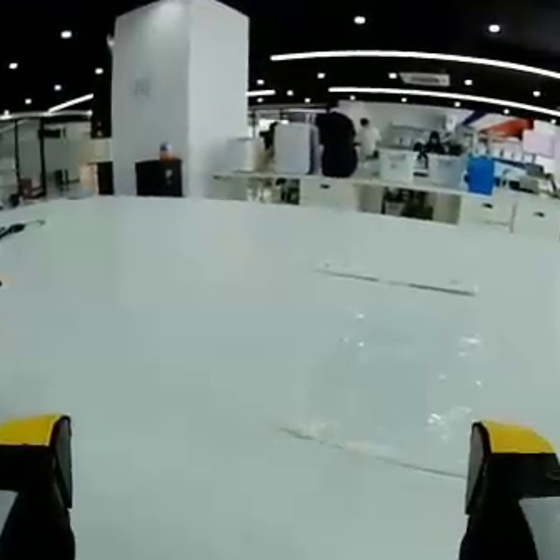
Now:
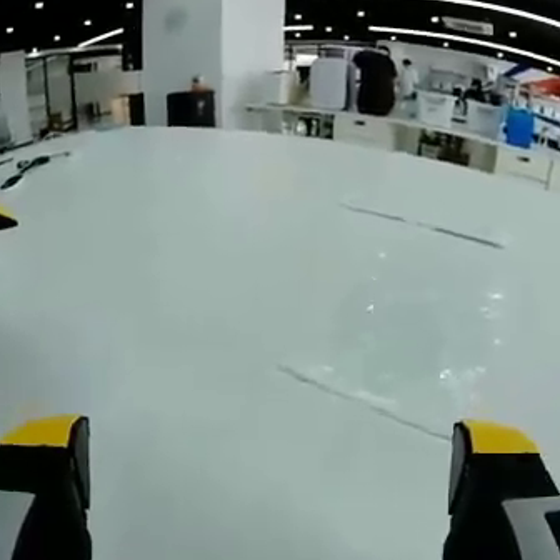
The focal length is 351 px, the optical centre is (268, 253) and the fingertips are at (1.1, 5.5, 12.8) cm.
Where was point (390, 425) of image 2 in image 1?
[387, 469]
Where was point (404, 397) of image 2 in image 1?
[396, 442]
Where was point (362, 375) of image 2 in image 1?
[351, 426]
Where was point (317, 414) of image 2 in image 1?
[316, 465]
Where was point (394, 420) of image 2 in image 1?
[389, 464]
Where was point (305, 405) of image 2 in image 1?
[304, 459]
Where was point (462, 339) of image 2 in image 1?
[446, 383]
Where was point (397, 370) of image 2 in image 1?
[384, 419]
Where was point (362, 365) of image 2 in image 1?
[349, 417]
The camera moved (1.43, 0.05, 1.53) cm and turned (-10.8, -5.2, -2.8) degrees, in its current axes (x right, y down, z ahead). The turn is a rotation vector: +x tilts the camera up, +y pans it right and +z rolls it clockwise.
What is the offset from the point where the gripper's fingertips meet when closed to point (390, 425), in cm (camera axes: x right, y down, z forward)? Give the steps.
In image 1: (387, 469)
Lens distortion: too large to triangulate
Depth by eye ≈ 20.9 cm
Right of the camera ≈ 8.4 cm
Down from the camera ≈ 11.8 cm
From the fingertips = (right, down, depth) − fingertips = (8.4, 11.8, 20.9) − (1.1, 5.5, 12.8) = (7.3, 6.3, 8.1) cm
Between the fingers? no
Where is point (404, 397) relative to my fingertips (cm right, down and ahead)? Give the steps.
In image 1: (396, 442)
Lens distortion: too large to triangulate
Depth by eye ≈ 23.1 cm
Right of the camera ≈ 10.1 cm
Down from the camera ≈ 10.7 cm
From the fingertips = (right, down, depth) − fingertips = (10.1, 10.7, 23.1) − (1.1, 5.5, 12.8) = (9.0, 5.2, 10.3) cm
Between the fingers? no
